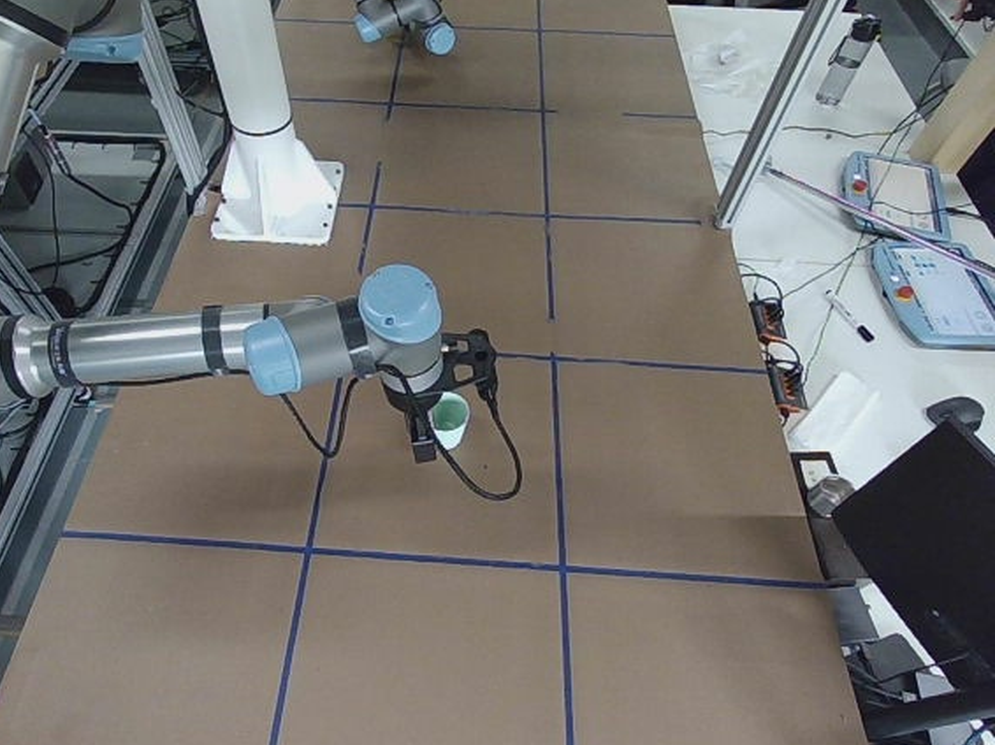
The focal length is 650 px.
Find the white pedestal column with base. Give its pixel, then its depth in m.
(276, 190), 1.383 m
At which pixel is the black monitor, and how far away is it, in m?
(923, 526), 0.824 m
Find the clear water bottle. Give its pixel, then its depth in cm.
(848, 57), 181.8 cm
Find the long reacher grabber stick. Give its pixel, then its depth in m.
(932, 241), 1.520 m
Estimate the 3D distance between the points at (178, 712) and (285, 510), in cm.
31.4
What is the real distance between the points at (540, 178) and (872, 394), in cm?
84.1
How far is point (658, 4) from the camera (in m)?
2.05
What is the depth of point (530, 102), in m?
1.72
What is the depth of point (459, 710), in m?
0.89
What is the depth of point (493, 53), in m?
1.86
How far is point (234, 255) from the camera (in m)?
1.40
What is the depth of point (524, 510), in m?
1.06
